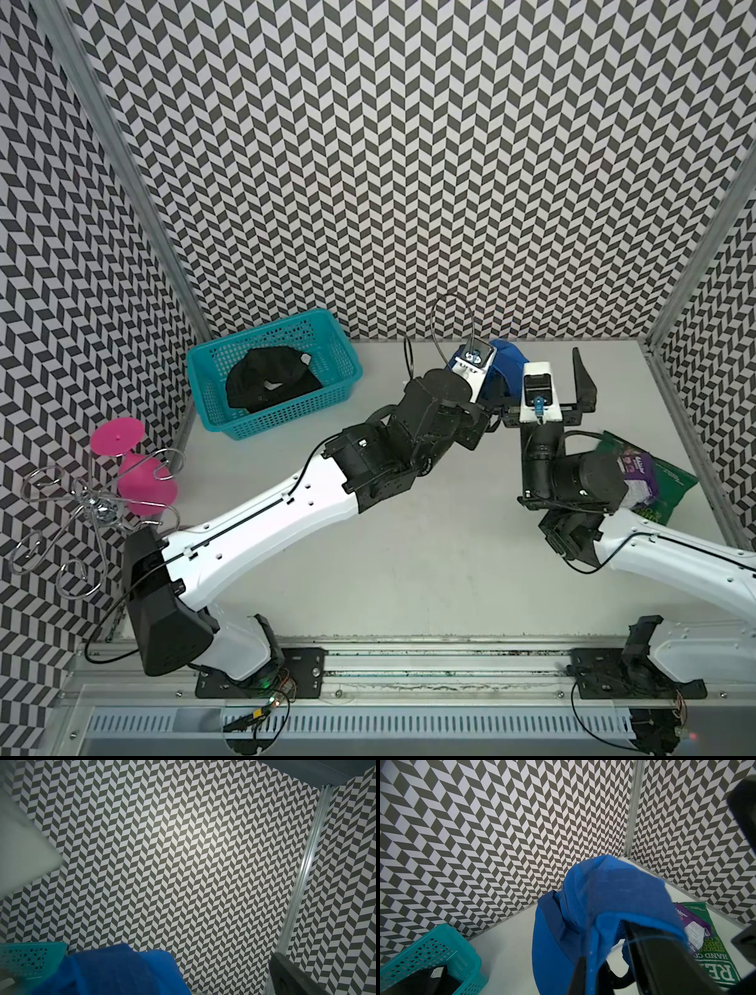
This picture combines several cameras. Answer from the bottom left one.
The side of the gripper that the blue fabric at pixel 113,971 is on is the left.
